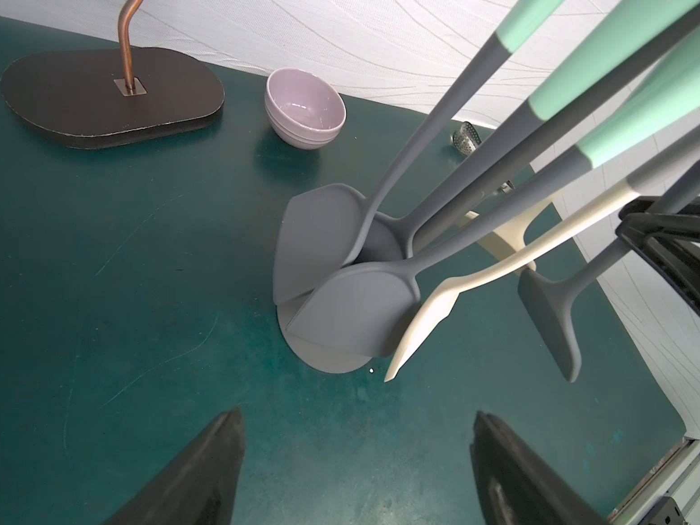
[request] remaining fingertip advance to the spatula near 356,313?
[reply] 0.116 meters
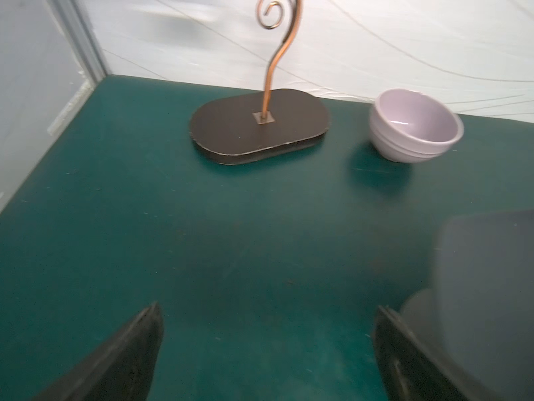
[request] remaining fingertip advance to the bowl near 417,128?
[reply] 0.280 meters
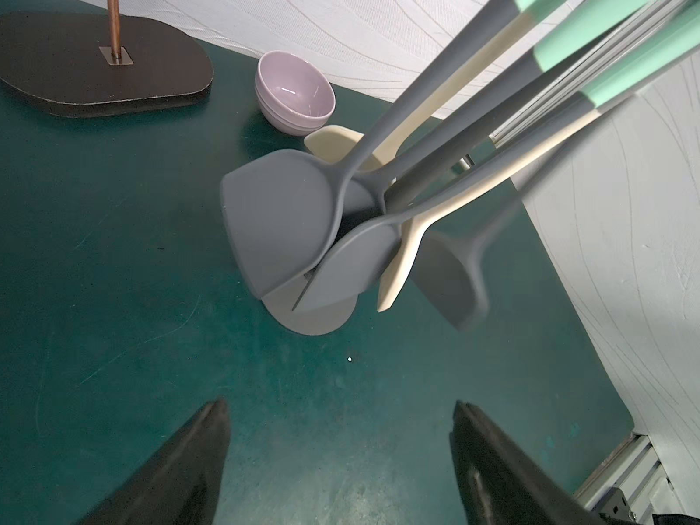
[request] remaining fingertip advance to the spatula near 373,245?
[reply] 0.095 meters
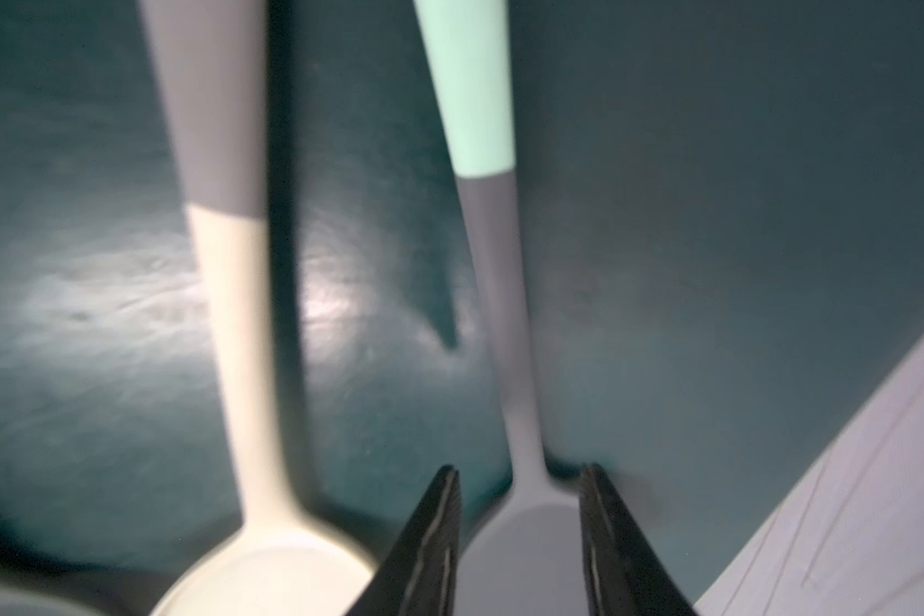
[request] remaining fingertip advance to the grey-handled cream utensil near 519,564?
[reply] 0.031 meters
